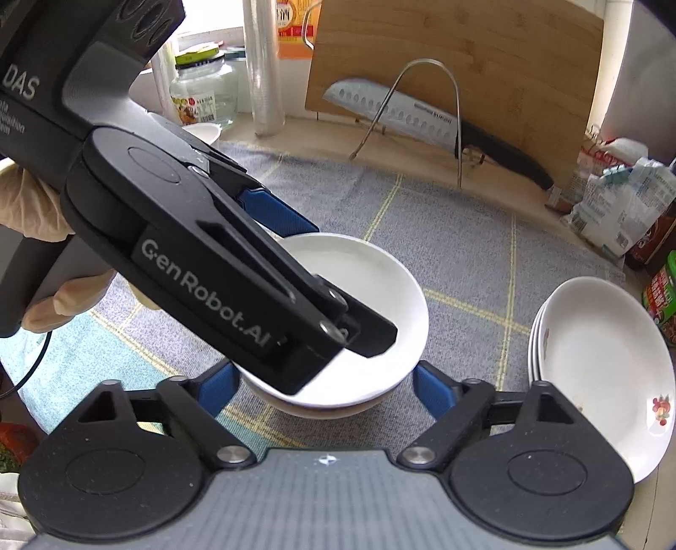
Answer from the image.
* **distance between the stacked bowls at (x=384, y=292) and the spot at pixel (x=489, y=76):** 30 centimeters
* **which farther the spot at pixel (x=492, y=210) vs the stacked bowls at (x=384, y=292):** the spot at pixel (x=492, y=210)
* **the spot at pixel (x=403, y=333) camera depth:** 15 centimeters
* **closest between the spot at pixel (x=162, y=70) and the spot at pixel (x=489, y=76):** the spot at pixel (x=489, y=76)
